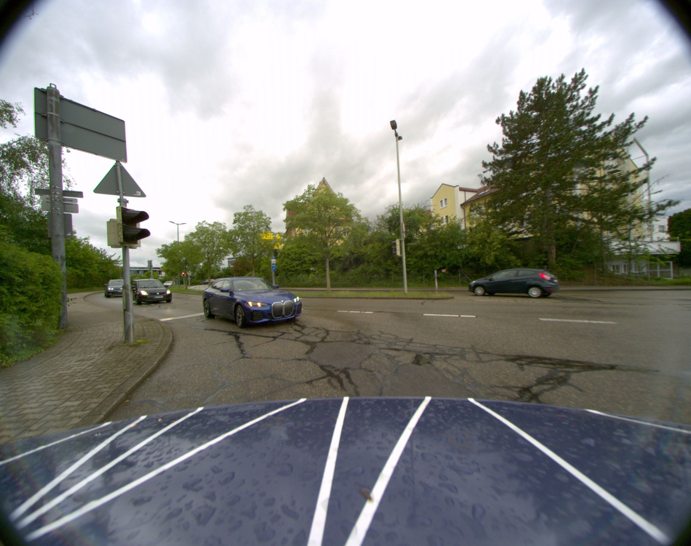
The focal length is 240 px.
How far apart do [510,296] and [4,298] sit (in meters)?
15.6

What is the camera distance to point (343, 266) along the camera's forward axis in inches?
1137

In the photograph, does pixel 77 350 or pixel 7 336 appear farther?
pixel 77 350

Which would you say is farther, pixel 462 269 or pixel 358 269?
pixel 358 269

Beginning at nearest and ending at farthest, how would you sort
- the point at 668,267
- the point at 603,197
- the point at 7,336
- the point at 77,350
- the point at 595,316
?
the point at 7,336 < the point at 77,350 < the point at 595,316 < the point at 603,197 < the point at 668,267

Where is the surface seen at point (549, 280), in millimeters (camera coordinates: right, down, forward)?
(9010, 231, 10766)

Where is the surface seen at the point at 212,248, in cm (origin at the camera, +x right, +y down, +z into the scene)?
(-1208, -250, 2187)

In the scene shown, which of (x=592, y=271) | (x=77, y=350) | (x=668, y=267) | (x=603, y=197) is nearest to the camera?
(x=77, y=350)

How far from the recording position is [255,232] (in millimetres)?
19856

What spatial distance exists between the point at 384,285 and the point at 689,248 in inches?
1593

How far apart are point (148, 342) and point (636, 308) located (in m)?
13.7

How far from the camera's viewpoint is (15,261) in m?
4.61

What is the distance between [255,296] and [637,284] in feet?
75.0

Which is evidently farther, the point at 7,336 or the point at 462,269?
the point at 462,269

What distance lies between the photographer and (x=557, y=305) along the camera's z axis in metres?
8.22

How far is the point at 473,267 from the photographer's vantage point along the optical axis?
22317 millimetres

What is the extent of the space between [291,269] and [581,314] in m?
28.3

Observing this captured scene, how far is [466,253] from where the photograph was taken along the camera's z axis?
20.5 metres

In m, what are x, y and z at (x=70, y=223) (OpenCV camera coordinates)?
(-8.46, -1.58, 7.42)

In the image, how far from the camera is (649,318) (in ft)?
20.0

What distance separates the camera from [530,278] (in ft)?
37.4

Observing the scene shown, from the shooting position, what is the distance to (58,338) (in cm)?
533

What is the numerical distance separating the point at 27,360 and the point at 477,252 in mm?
23507
